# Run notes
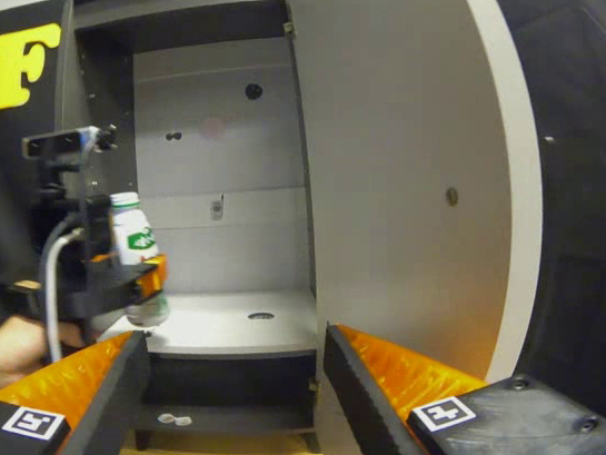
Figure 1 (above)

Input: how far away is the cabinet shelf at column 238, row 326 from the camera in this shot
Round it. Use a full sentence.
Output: From the look of it, the cabinet shelf at column 238, row 326 is 59 cm from the camera.
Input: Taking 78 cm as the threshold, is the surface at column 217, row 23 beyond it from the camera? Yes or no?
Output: no
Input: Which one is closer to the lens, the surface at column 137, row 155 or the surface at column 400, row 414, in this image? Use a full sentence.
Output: Of the surface at column 400, row 414 and the surface at column 137, row 155, the one nearer the lens is the surface at column 400, row 414.
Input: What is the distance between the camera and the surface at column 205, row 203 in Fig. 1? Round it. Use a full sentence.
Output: From the lens, the surface at column 205, row 203 in Fig. 1 is about 75 cm away.
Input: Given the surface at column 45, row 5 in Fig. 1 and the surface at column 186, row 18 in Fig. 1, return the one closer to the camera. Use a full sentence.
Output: Comparing the surface at column 45, row 5 in Fig. 1 and the surface at column 186, row 18 in Fig. 1, the smaller distance from the camera belongs to the surface at column 186, row 18 in Fig. 1.
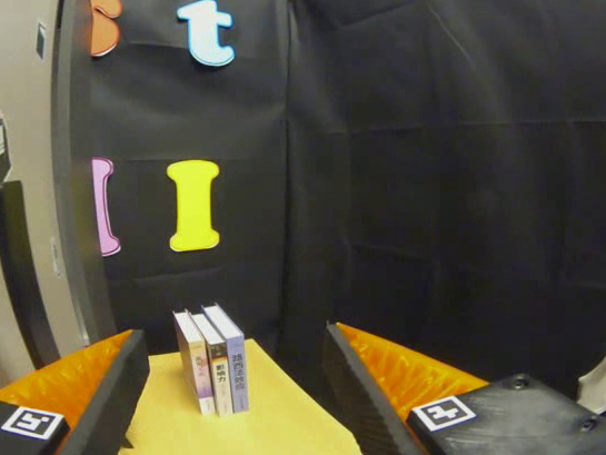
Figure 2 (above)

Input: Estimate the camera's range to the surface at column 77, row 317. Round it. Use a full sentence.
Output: From the lens, the surface at column 77, row 317 is about 41 cm away.
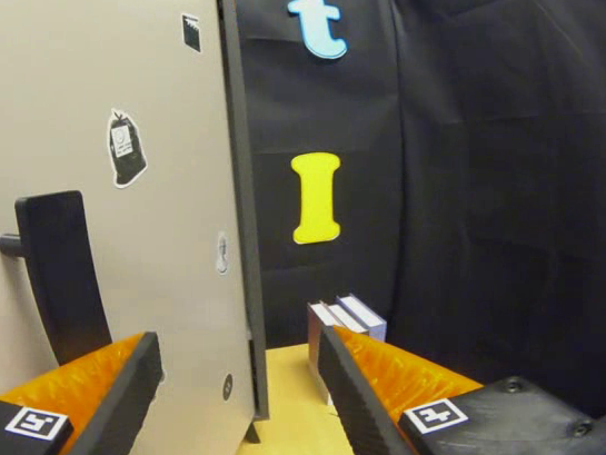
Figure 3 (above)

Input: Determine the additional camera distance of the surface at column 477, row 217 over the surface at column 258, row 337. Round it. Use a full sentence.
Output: Along the viewing axis, the surface at column 477, row 217 lies beyond the surface at column 258, row 337 by 59 cm.
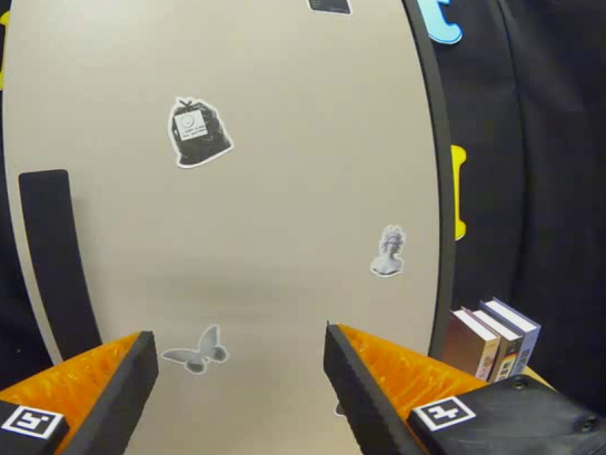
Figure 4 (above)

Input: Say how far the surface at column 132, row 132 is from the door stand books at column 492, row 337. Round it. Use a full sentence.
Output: The real-world distance between the surface at column 132, row 132 and the door stand books at column 492, row 337 is approximately 69 cm.
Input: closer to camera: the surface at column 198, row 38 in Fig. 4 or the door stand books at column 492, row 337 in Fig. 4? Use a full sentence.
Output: Between the surface at column 198, row 38 in Fig. 4 and the door stand books at column 492, row 337 in Fig. 4, the one that comes first in depth is the surface at column 198, row 38 in Fig. 4.
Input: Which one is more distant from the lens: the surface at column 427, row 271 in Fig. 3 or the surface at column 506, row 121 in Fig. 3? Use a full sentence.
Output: When the surface at column 427, row 271 in Fig. 3 and the surface at column 506, row 121 in Fig. 3 are compared by camera distance, the farther is the surface at column 427, row 271 in Fig. 3.
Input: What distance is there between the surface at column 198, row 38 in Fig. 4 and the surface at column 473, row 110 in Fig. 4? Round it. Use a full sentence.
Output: The actual distance between the surface at column 198, row 38 in Fig. 4 and the surface at column 473, row 110 in Fig. 4 is close to 111 cm.
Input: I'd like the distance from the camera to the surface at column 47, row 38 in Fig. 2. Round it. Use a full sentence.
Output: The surface at column 47, row 38 in Fig. 2 is at a depth of 30 cm.
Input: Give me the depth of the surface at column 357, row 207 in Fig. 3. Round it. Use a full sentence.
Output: Measured from the camera, the surface at column 357, row 207 in Fig. 3 is 135 cm away.
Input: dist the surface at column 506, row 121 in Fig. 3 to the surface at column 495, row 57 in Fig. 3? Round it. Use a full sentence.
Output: Measured in 3D, the distance from the surface at column 506, row 121 in Fig. 3 to the surface at column 495, row 57 in Fig. 3 is 23 cm.
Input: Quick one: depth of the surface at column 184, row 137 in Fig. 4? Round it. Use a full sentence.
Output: Along the camera's viewing axis, the surface at column 184, row 137 in Fig. 4 is 28 cm out.
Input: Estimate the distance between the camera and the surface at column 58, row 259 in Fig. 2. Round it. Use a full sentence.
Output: The picture puts the surface at column 58, row 259 in Fig. 2 at a depth of 36 cm.
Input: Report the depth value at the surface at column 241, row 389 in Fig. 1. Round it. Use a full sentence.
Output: The scene depth at the surface at column 241, row 389 in Fig. 1 is 70 cm.
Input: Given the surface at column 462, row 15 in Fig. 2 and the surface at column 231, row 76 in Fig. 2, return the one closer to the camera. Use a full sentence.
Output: For the surface at column 462, row 15 in Fig. 2 versus the surface at column 231, row 76 in Fig. 2, closer to the camera is the surface at column 462, row 15 in Fig. 2.
